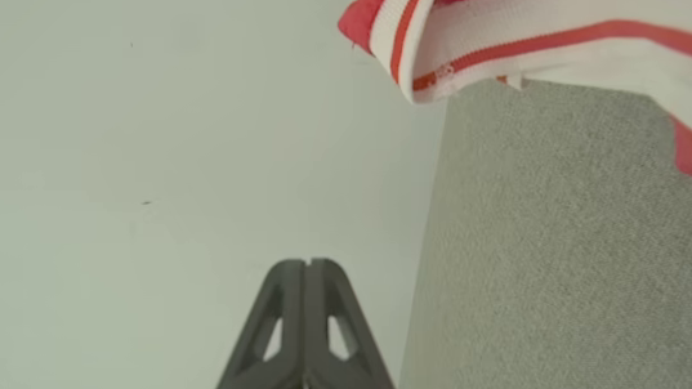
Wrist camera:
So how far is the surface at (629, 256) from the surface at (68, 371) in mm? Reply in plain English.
The estimated distance from the surface at (68, 371) to the surface at (629, 256) is 583 mm.
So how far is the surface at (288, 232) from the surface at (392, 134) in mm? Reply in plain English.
The estimated distance from the surface at (392, 134) to the surface at (288, 232) is 140 mm.
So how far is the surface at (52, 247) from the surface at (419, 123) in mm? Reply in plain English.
The estimated distance from the surface at (419, 123) to the surface at (52, 247) is 357 mm.
